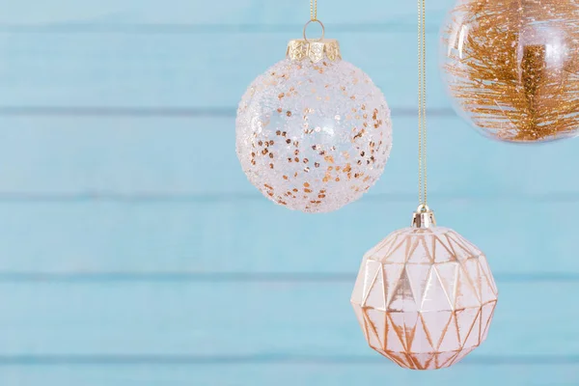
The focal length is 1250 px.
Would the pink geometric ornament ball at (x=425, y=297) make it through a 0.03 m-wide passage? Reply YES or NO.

NO

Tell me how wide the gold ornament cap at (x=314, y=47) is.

0.027 m

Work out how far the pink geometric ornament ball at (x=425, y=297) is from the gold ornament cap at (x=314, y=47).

0.145 m

